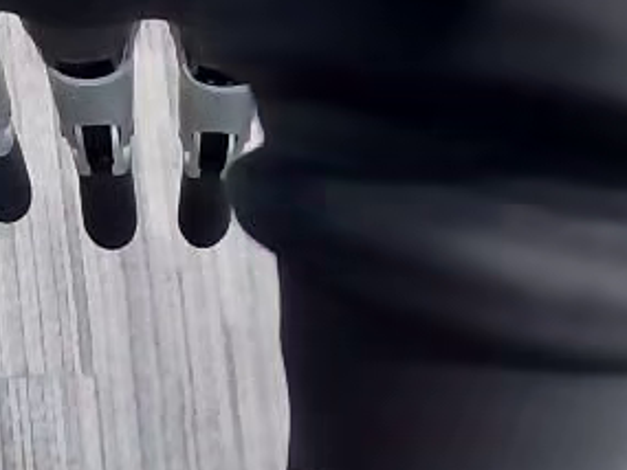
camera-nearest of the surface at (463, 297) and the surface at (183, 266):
the surface at (463, 297)
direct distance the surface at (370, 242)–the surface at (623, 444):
3.1 cm
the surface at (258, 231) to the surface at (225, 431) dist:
52.8 cm
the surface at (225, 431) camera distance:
55.7 cm
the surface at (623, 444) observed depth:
6.3 cm
